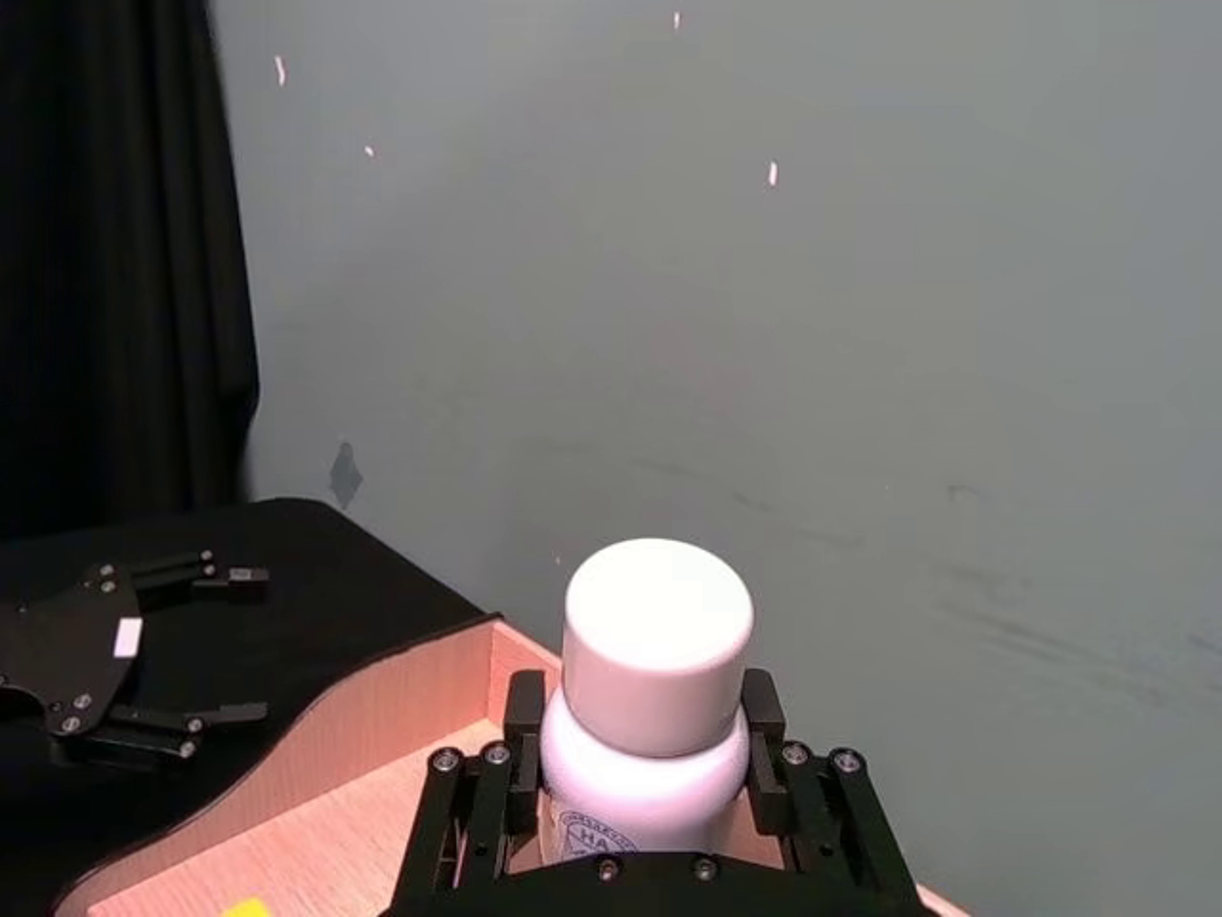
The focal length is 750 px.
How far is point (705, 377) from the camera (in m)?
0.46
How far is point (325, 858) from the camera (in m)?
0.28
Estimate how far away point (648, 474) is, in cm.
50.5
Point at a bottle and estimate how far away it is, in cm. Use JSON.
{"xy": [642, 740], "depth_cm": 12.9}
